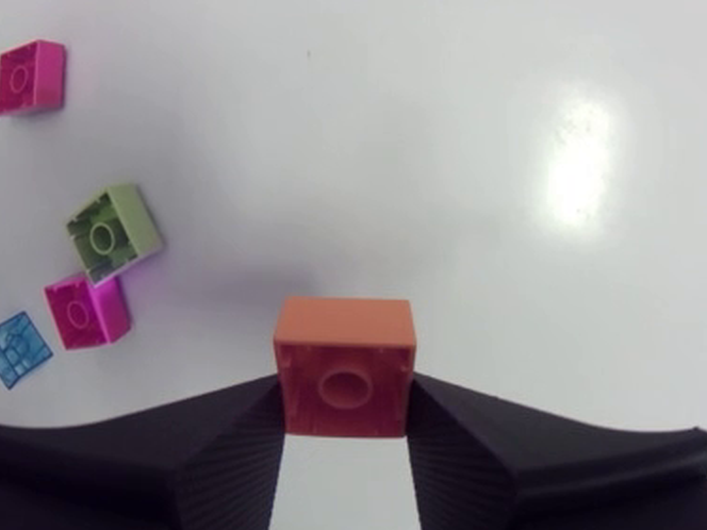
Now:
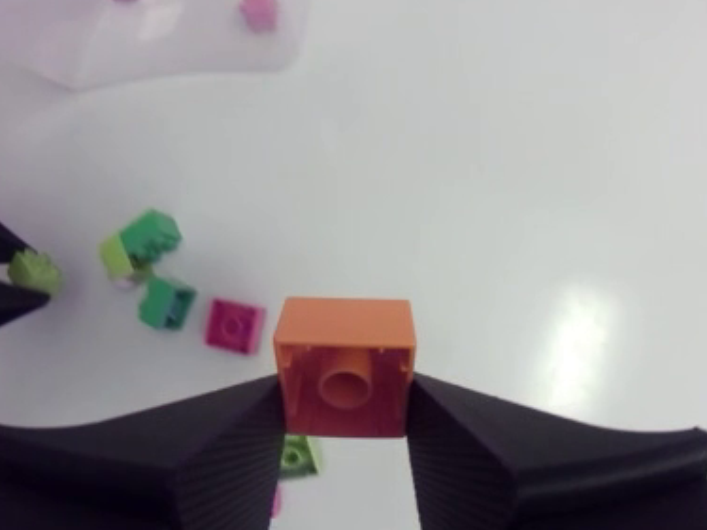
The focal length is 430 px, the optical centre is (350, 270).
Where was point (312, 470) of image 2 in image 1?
[127, 249]
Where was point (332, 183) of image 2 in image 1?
out of view
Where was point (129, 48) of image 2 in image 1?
out of view
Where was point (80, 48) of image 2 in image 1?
out of view
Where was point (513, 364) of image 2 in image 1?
[429, 22]
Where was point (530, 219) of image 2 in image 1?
out of view
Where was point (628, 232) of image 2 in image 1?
out of view
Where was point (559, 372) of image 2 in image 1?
[516, 33]
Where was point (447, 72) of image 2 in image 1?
out of view
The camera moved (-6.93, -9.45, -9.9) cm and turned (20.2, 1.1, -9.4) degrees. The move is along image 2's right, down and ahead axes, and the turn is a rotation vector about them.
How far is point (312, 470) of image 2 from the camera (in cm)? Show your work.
Same point in image 1: (127, 249)
Lens distortion: too large to triangulate
Estimated depth: about 24.7 cm
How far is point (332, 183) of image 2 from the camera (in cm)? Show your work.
Same point in image 1: out of view, so can't triangulate
Estimated depth: about 28.4 cm
